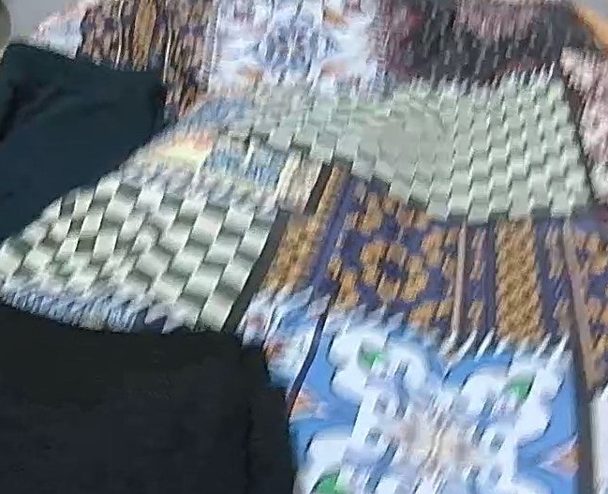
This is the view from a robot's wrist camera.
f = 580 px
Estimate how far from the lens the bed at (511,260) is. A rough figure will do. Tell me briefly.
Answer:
It's roughly 35 cm from the lens.
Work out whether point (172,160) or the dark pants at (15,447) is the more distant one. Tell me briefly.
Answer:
Point (172,160), by depth.
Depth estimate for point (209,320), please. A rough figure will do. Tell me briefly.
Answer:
Roughly 29 cm.
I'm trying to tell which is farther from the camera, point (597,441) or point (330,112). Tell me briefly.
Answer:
Point (330,112), it's more distant.
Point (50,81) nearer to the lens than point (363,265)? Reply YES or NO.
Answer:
NO.
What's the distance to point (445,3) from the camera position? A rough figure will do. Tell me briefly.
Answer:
61 cm or so.
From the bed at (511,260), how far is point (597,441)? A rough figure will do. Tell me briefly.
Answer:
They're about 15 cm apart.
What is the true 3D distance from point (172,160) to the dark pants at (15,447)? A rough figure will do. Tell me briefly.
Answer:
Roughly 24 cm in a straight line.
